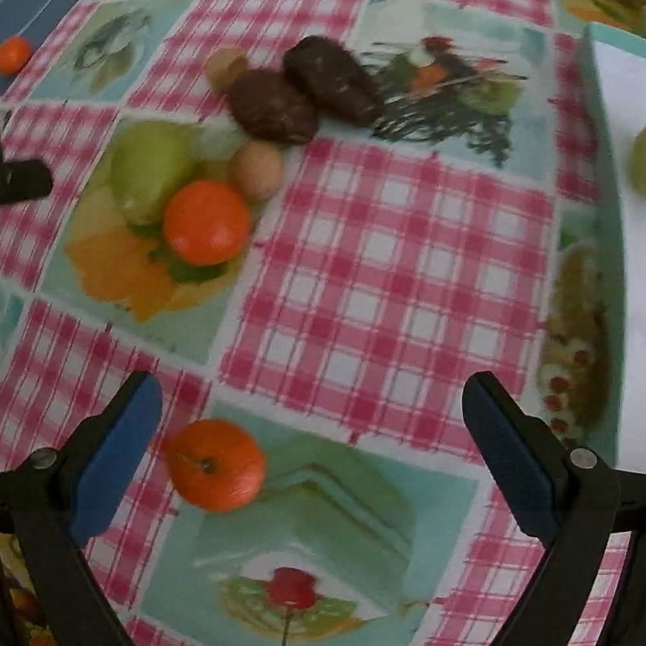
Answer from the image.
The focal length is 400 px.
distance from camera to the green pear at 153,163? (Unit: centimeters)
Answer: approximately 16.0 cm
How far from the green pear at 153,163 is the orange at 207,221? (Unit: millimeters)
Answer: approximately 38 mm
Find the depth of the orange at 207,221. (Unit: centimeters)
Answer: approximately 15.5 cm
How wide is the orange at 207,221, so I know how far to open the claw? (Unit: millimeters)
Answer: approximately 35 mm
